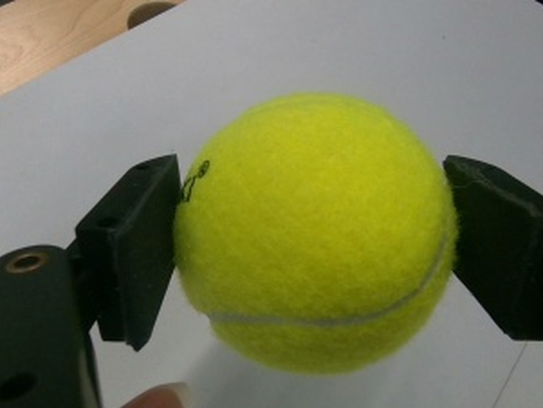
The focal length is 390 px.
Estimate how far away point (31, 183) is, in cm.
19.8
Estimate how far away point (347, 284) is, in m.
0.081
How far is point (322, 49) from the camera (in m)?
0.272
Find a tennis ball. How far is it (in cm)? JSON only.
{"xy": [316, 233], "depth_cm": 8.1}
